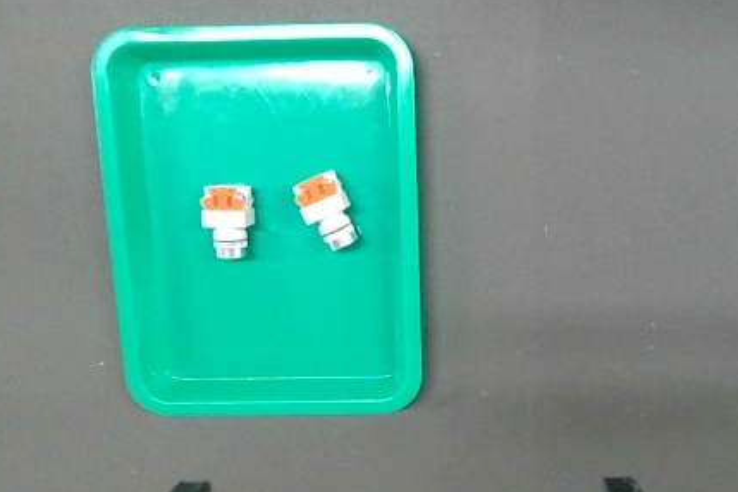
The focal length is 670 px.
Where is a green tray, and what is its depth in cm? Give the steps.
Position in the image: (300, 325)
Edges: (253, 25), (262, 414)
Apparent span = √((262 − 253)² + (414 − 25)²) = 389 px
Actual span ≈ 33.4 cm
Distance = focal length × actual span / apparent span = 670 × 33.4 / 389 = 57.5 cm
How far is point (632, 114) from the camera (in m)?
0.57
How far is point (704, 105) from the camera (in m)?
0.57
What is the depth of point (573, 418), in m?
0.62
